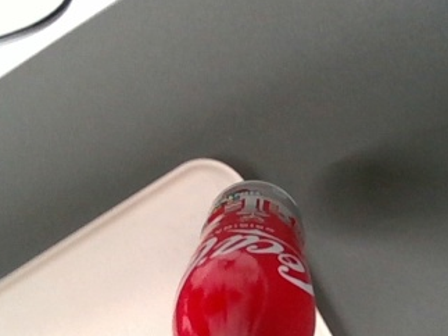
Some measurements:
<question>What's the range from the camera to the coke bottle at <242, 331>? Use a full sentence.</question>
<answer>The coke bottle at <242, 331> has a depth from the camera of 15.1 cm.</answer>
<question>From where this photo was taken, how far away is the spot at <109, 170>? Use a full sentence.</question>
<answer>In this image, the depth of the spot at <109, 170> is roughly 40.4 cm.</answer>
<question>What is the direct line distance between the spot at <30, 298> and the coke bottle at <242, 331>? Use a full sentence.</question>
<answer>Measured in 3D, the distance from the spot at <30, 298> to the coke bottle at <242, 331> is 32.3 cm.</answer>
